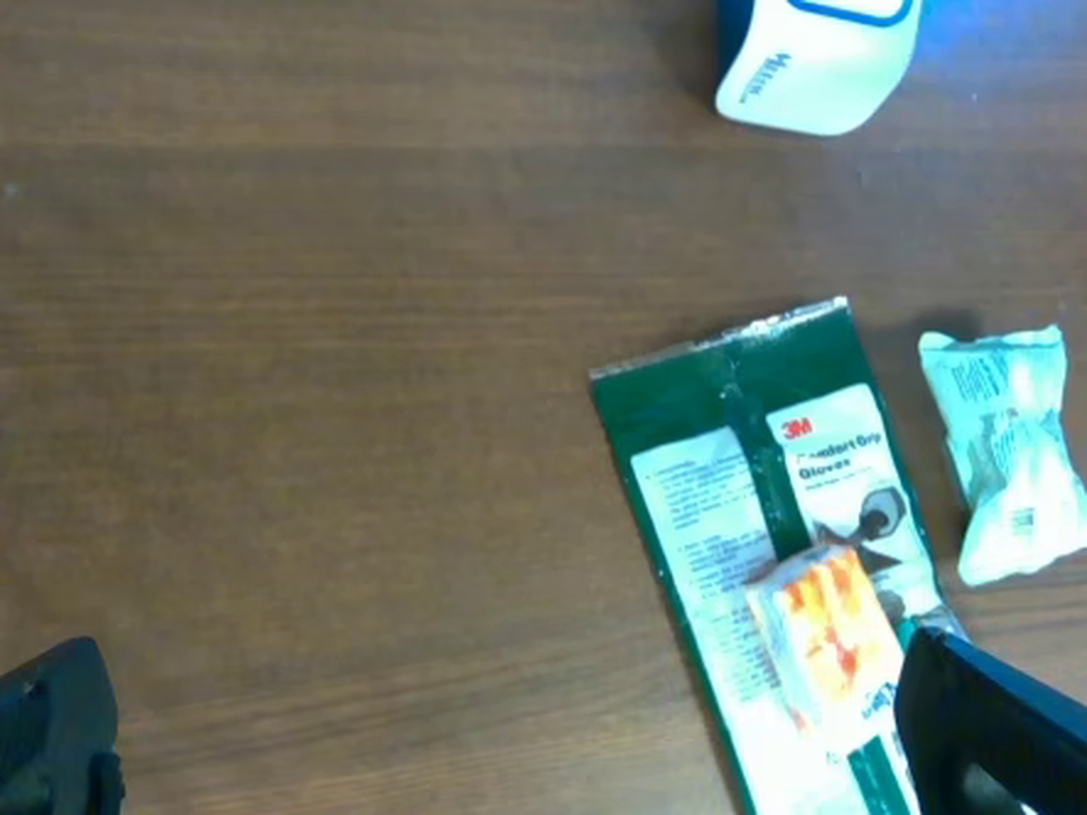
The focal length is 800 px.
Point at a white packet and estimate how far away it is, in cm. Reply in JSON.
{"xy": [994, 376], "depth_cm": 38.4}
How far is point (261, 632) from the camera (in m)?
0.324
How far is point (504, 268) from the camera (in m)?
0.387
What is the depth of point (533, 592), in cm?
35.2
